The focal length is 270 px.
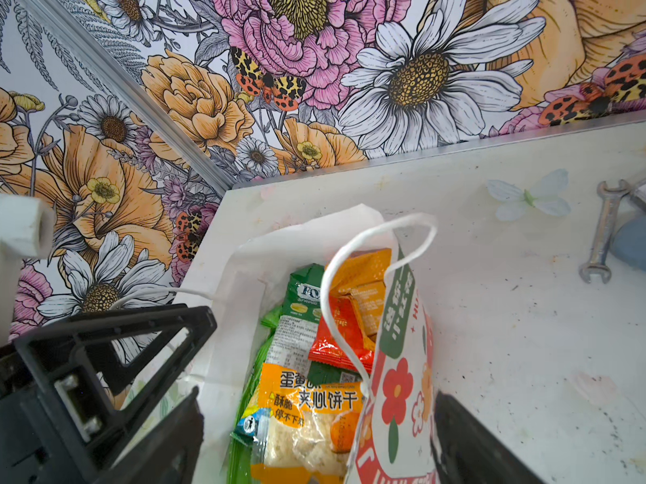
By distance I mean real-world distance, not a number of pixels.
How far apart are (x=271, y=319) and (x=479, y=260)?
32.1 cm

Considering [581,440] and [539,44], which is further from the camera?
[539,44]

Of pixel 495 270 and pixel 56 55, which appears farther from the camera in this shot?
pixel 56 55

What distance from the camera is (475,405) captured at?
0.33m

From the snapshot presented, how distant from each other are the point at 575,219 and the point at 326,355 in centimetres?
39.8

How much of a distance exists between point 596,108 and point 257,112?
24.55 inches

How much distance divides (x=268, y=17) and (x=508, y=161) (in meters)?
0.47

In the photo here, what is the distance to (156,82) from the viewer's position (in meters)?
0.65

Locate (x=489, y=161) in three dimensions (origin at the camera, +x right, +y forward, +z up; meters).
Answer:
(0.293, 0.494, 0.131)

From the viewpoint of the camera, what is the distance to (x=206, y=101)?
0.66 metres

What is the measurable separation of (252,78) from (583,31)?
53.0 cm

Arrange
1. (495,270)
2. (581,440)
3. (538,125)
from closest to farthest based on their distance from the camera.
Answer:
1. (581,440)
2. (495,270)
3. (538,125)

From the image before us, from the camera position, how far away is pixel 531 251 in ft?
1.27

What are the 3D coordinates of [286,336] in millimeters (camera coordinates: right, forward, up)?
(-34, 249, -84)

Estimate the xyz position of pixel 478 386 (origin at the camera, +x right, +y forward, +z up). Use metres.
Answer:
(0.194, 0.335, -0.170)

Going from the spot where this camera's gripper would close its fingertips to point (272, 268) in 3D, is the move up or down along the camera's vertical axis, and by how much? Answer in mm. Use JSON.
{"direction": "up", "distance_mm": 29}

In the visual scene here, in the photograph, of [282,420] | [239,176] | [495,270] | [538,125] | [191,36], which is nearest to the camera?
[282,420]

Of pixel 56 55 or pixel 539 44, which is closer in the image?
pixel 539 44

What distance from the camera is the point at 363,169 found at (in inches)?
24.85

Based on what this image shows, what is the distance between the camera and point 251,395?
9.62 inches

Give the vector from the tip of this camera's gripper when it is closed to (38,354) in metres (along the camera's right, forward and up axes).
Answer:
(-0.116, 0.017, 0.012)

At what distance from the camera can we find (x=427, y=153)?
57.8cm

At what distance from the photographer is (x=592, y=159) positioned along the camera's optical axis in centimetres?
41.7

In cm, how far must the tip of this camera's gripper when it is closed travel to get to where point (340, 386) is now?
12.8

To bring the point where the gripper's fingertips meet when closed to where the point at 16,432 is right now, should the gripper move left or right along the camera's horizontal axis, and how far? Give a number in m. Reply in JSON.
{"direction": "left", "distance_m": 0.122}

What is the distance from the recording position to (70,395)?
111 millimetres

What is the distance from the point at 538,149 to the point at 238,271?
0.51m
